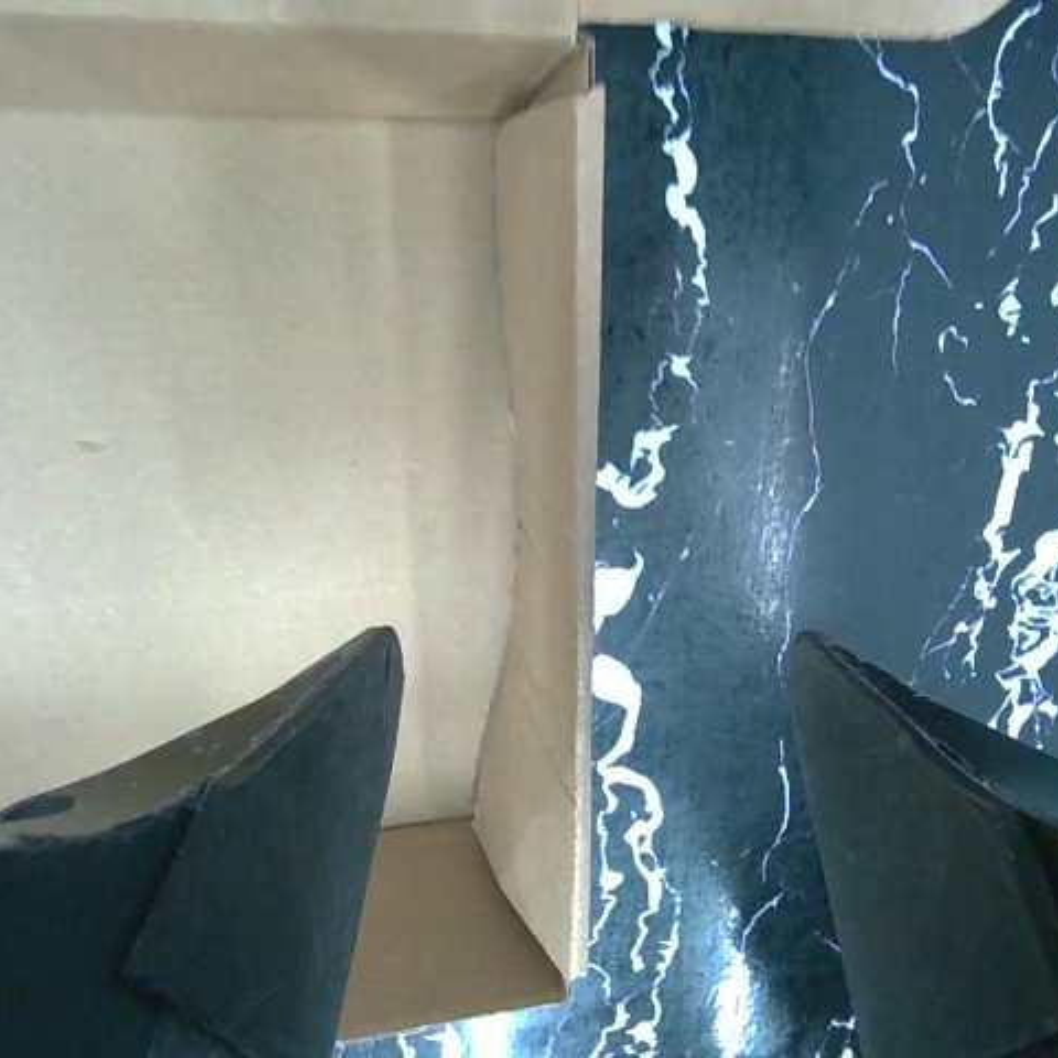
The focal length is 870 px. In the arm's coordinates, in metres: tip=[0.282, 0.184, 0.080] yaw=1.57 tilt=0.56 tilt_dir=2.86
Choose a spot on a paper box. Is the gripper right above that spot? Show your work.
Paper box: at (245, 265)
Spot straight below the gripper: (577, 606)
Gap right in the image ~ -0.062 m
Gap up in the image ~ 0.063 m
Image right, in the arm's axes = (cos(yaw), sin(yaw)) = (cos(1.57), sin(1.57)) = (0.001, 1.000)
Image up, in the arm's axes = (-sin(yaw), cos(yaw)) = (-1.000, 0.001)
Move = gap right * image right + gap up * image up = -0.062 * (0.001, 1.000) + 0.063 * (-1.000, 0.001) = (-0.063, -0.062) m
Goal = tip + move = (0.282, 0.184) + (-0.063, -0.062) = (0.219, 0.122) m
Distance to move = sqrt((-0.063)**2 + (-0.062)**2) = 0.088 m
Lined up (within 0.02 m)? 0.088 >= 0.02, so no
